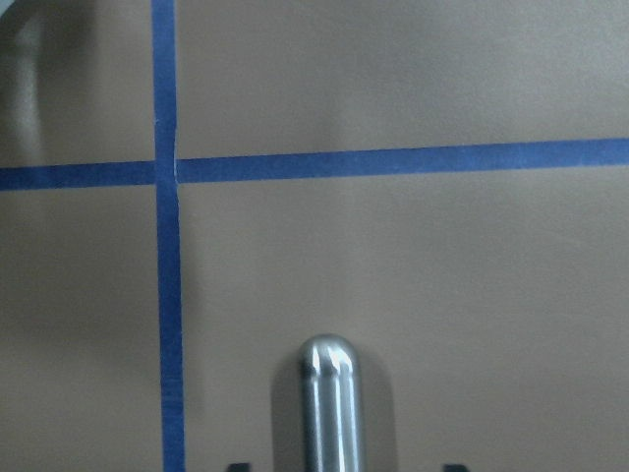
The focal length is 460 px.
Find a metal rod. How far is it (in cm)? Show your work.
Position in the image: (330, 373)
Edges: (303, 405), (361, 402)
Apparent size = √((361 − 303)² + (405 − 402)²) = 58 px
True size ≈ 2.2 cm
Depth = focal length × true size / apparent size = 460 × 2.2 / 58 = 17.4 cm
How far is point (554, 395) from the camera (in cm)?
16.8
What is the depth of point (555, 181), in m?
0.167
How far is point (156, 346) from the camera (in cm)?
18.8
